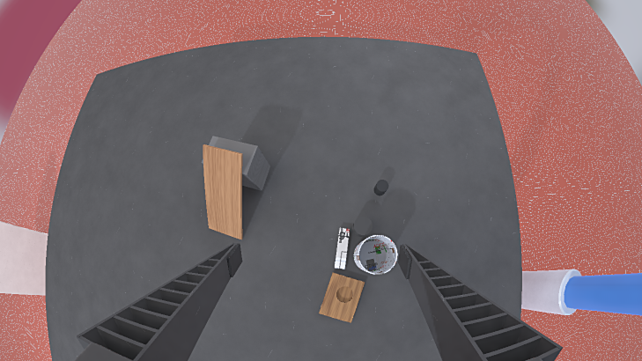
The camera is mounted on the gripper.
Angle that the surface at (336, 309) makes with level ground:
0°
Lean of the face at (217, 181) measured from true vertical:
46°
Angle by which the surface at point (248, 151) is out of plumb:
90°
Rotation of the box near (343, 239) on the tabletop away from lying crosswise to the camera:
82°
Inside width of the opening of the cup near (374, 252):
0.045 m
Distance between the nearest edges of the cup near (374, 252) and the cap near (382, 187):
0.066 m
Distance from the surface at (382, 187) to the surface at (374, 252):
0.092 m
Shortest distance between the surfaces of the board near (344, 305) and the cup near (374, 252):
0.015 m
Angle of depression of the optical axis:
72°
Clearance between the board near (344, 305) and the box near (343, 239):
0.007 m
